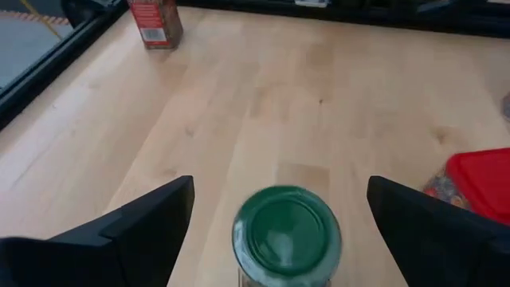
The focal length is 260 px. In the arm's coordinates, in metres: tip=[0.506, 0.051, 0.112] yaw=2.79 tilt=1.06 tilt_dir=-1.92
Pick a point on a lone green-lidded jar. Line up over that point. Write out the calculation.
Lone green-lidded jar: pixel (288, 233)
Spot straight below the gripper: (280, 196)
Gap right in the image ≈ 0.003 m
Gap up in the image ≈ -0.016 m
Image right, in the arm's axes = (cos(yaw), sin(yaw)) = (cos(2.79), sin(2.79)) = (-0.939, 0.344)
Image up, in the arm's axes = (-sin(yaw), cos(yaw)) = (-0.344, -0.939)
Move = gap right × image right + gap up × image up = 0.003 × (-0.939, 0.344) + (-0.016) × (-0.344, -0.939) = (0.003, 0.016) m
New position = tip + move = (0.506, 0.051) + (0.003, 0.016) = (0.509, 0.067) m
Length of the move = √(0.003² + 0.016²) = 0.016 m
Lined up already (within 0.02 m)? 0.016 < 0.02, so yes
